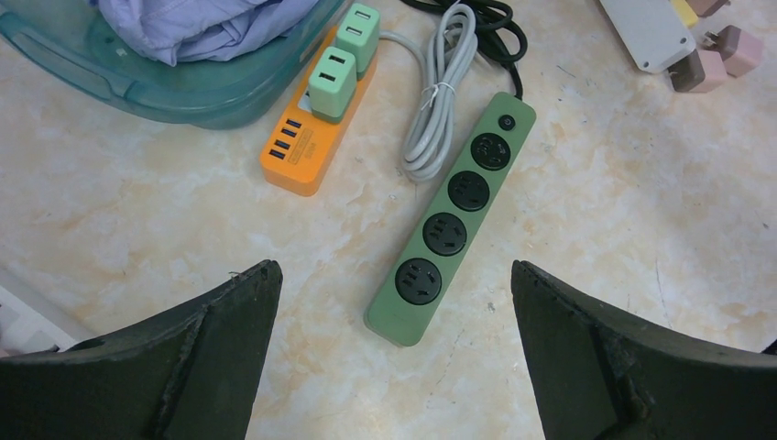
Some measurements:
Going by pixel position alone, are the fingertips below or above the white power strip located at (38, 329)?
above

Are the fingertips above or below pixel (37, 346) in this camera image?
above

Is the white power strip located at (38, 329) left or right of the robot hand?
left

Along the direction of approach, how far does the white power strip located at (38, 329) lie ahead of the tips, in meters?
0.030 m

